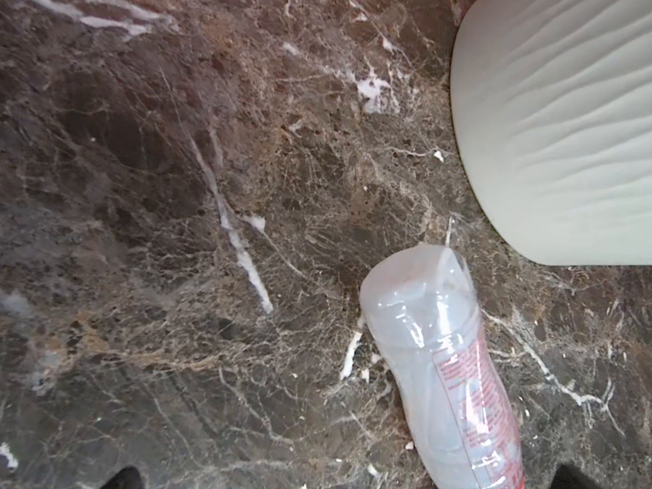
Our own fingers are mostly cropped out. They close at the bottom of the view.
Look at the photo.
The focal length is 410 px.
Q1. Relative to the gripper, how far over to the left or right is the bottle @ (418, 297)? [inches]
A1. 1.3 in right.

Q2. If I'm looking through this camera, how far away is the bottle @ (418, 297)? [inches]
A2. 7.1 in.

